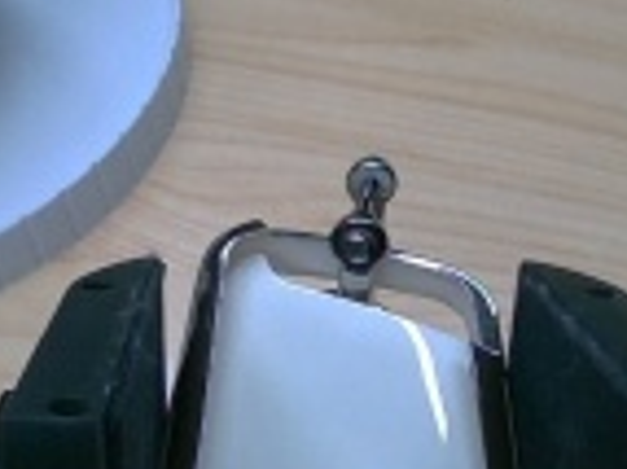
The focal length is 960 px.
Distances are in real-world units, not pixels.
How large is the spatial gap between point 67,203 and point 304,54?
7.9 centimetres

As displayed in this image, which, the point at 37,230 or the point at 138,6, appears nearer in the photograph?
the point at 37,230

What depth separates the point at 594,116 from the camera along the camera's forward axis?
236 mm

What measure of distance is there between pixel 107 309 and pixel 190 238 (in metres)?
0.119

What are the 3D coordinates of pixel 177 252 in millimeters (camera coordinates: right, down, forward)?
(-30, 4, 209)

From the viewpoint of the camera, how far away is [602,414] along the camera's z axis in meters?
0.083

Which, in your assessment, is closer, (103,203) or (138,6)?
(103,203)

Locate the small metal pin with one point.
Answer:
(366,186)

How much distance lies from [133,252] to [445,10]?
0.363 ft

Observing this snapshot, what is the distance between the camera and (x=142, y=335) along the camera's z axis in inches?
3.62

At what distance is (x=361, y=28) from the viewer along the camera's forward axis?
258 millimetres

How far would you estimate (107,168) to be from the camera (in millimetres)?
210

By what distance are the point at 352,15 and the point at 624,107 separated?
7.4 cm

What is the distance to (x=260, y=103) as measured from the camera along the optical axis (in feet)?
0.785

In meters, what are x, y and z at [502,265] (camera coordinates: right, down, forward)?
(0.040, 0.007, 0.207)

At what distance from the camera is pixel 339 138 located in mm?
232

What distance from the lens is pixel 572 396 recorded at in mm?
90
